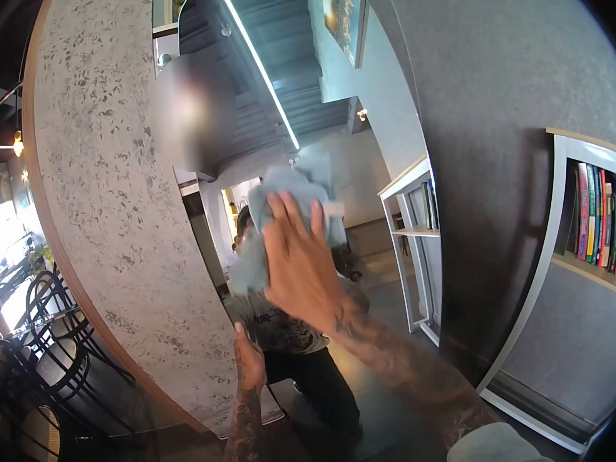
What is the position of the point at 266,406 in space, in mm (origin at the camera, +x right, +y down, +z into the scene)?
(-88, 385, 405)

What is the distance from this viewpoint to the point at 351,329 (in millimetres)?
273

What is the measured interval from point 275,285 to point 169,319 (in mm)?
367

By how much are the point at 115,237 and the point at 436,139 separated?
94.3 centimetres

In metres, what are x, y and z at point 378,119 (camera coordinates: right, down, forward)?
(0.498, -0.784, 1.477)

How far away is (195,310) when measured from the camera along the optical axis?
0.49m

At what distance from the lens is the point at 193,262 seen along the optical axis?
46.8cm

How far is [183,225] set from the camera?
436 millimetres

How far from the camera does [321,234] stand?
1.084 feet

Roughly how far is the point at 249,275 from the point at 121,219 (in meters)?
0.32

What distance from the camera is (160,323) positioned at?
0.46 meters

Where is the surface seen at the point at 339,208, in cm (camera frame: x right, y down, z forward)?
(4.7, -3.2, 34.4)

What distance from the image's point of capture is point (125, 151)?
33.6 cm

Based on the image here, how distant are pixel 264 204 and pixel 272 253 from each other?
80 millimetres

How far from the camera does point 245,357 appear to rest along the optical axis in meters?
0.35

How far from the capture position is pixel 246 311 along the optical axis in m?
0.75

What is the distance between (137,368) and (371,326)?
0.62 m
